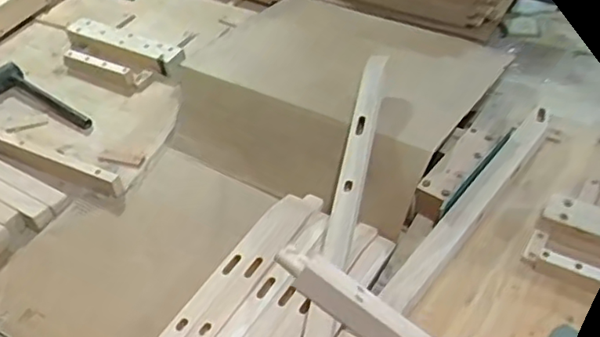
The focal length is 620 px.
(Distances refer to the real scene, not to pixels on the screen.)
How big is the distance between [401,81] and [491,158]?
0.237 meters

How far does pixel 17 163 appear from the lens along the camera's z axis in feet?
3.651

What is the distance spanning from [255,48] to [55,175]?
482mm

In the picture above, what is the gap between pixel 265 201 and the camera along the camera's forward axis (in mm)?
1062

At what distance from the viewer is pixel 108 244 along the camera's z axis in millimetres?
1034

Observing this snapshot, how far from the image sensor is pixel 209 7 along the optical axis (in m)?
1.491

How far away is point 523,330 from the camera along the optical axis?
83.5 centimetres

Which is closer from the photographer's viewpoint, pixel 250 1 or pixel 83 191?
pixel 83 191

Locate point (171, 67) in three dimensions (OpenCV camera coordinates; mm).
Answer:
(-265, -208, 1293)

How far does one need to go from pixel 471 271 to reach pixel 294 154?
388mm

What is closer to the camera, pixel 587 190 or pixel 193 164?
pixel 587 190

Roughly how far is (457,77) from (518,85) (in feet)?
0.509

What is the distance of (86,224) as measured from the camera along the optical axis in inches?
41.22

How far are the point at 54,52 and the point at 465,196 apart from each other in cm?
93.0

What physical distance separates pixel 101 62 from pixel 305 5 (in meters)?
0.456

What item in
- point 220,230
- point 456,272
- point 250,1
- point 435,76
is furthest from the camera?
point 250,1

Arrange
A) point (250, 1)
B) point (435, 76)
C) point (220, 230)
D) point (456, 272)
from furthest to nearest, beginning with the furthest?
point (250, 1)
point (435, 76)
point (220, 230)
point (456, 272)

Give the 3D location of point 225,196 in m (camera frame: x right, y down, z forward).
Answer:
(-0.130, 0.048, 1.083)

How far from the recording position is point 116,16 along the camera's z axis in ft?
4.921

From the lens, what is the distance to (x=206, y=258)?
1.027m

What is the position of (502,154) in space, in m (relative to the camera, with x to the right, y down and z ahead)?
(0.325, -0.023, 1.003)

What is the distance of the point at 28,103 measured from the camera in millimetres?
1250
